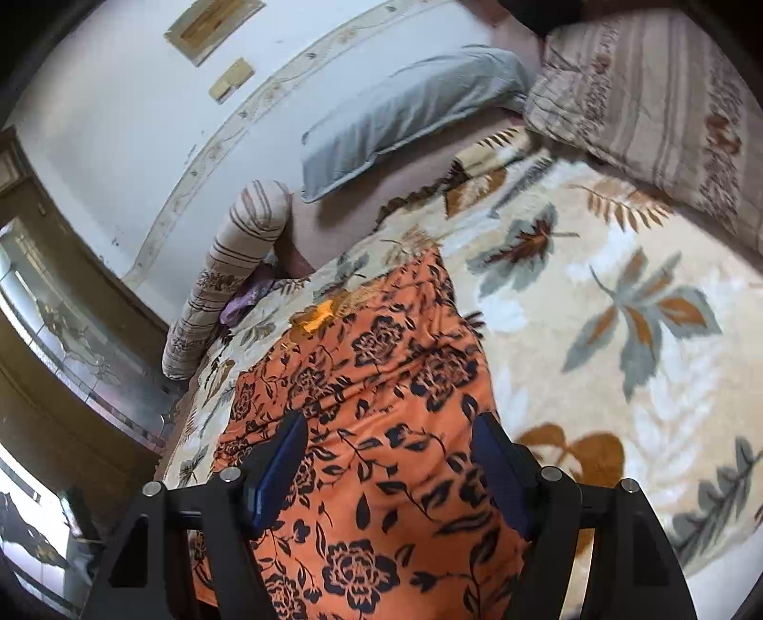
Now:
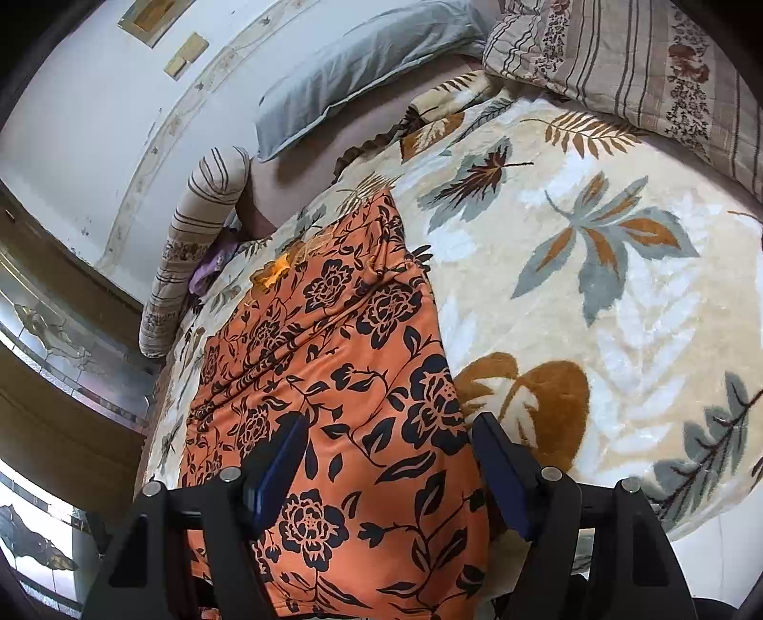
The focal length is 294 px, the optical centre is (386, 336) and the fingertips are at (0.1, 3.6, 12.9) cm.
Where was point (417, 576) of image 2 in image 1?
[466, 617]
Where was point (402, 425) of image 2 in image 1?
[460, 486]
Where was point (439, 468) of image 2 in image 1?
[495, 524]
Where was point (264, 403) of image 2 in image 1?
[310, 451]
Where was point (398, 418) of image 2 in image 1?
[456, 480]
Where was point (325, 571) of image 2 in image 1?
[370, 613]
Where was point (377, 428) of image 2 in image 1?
[435, 487]
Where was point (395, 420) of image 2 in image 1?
[453, 481]
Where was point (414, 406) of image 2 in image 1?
[472, 470]
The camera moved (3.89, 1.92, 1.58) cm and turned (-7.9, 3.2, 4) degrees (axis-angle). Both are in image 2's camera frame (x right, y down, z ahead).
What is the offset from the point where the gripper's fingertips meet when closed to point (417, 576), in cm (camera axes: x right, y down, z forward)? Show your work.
Same point in image 1: (466, 617)
Lens distortion: too large to triangulate
Depth ≈ 13.4 cm
Right of the camera ≈ 1.9 cm
Down from the camera ≈ 14.6 cm
Offset = (right, down, depth) - fingertips = (1.9, 14.6, 13.4) - (0.1, 3.6, 12.9) = (1.8, 11.0, 0.5) cm
If I closed now, would that point be between the fingertips? no
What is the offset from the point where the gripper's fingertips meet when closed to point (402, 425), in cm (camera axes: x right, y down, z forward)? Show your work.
Same point in image 1: (460, 486)
Lens distortion: too large to triangulate
Depth ≈ 19.2 cm
Right of the camera ≈ 1.1 cm
Down from the camera ≈ 6.0 cm
Offset = (right, down, depth) - fingertips = (1.1, 6.0, 19.2) - (0.1, 3.6, 12.9) = (1.0, 2.4, 6.3) cm
If I closed now, would that point be between the fingertips? no
